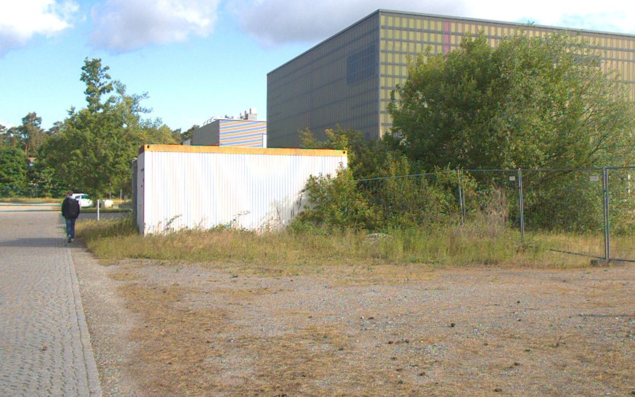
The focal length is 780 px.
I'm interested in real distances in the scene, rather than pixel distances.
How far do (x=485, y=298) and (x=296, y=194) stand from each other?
1293 centimetres

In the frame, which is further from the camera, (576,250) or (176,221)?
(176,221)

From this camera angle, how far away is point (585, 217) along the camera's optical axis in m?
26.1

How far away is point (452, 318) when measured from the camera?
9419mm

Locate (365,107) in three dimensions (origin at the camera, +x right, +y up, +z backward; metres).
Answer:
(2.55, 4.64, -41.64)

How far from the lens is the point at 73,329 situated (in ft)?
29.2

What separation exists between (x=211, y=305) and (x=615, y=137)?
18091 mm

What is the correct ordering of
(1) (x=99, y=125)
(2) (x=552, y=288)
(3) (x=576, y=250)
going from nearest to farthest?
(2) (x=552, y=288)
(3) (x=576, y=250)
(1) (x=99, y=125)

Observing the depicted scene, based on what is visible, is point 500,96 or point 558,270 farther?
point 500,96

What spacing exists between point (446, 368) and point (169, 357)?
2588 mm

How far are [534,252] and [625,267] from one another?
1912 millimetres

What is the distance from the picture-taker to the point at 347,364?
7.06m

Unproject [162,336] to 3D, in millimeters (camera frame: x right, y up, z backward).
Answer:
(-1691, -1432, -8654)

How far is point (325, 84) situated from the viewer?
47775 millimetres

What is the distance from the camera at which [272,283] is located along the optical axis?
13.4 m

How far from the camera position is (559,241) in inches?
764

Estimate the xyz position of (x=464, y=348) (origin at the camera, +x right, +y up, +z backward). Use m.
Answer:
(1.47, -1.42, -7.74)

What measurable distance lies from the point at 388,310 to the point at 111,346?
147 inches

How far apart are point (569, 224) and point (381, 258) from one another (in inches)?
324

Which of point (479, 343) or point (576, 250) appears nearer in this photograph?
point (479, 343)

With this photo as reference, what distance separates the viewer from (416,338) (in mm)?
8271

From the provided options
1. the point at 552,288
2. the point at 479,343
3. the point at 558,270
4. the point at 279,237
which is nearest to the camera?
the point at 479,343

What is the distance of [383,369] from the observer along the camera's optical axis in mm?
6845
